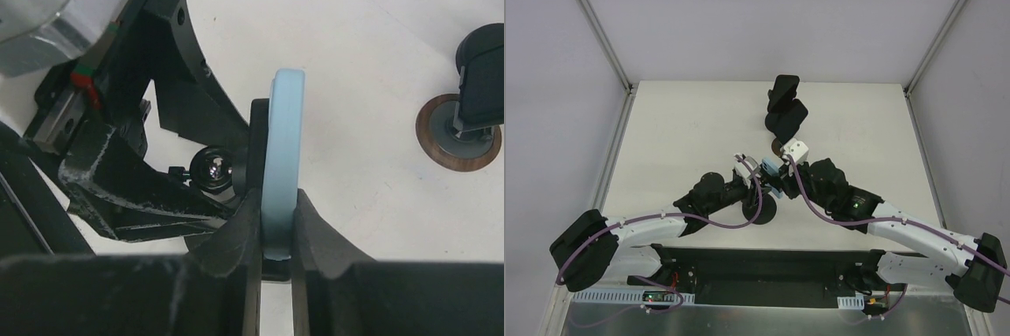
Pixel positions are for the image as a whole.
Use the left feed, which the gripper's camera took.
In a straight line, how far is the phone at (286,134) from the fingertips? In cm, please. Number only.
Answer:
3.8
